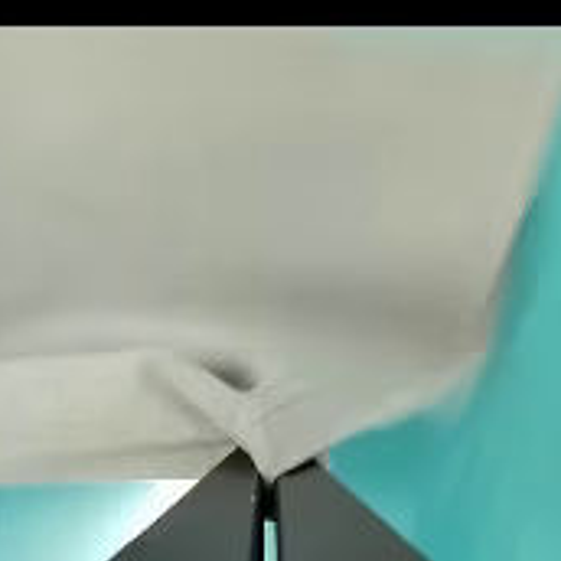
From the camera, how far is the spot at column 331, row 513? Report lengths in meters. approximately 0.121m
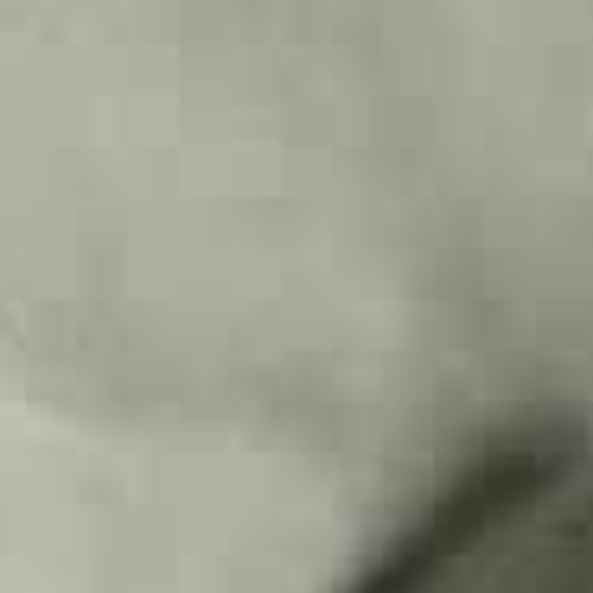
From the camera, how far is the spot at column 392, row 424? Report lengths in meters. approximately 0.151m
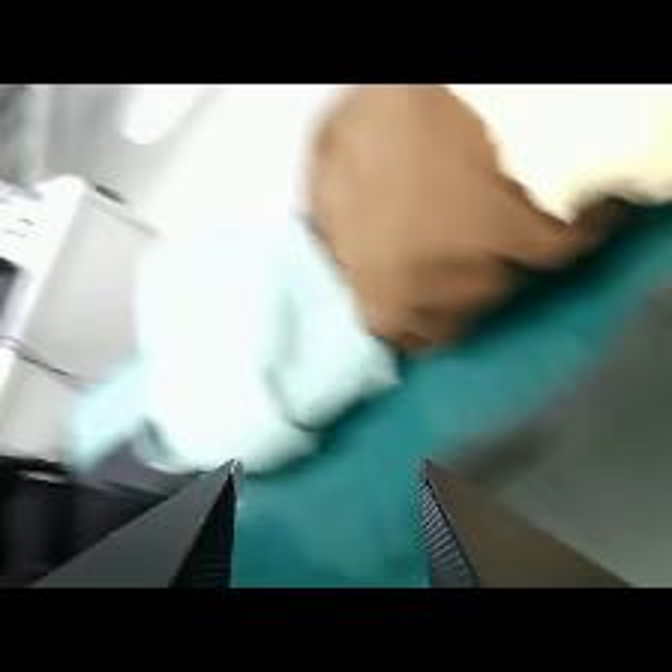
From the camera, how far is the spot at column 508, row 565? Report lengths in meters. approximately 0.110m
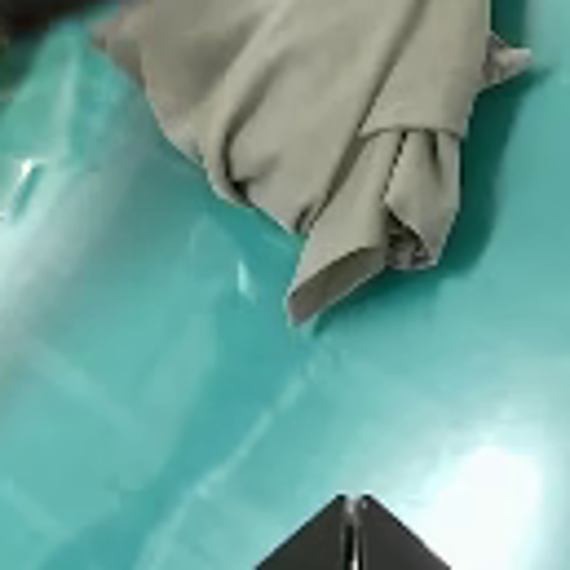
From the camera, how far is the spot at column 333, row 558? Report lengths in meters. approximately 0.137m
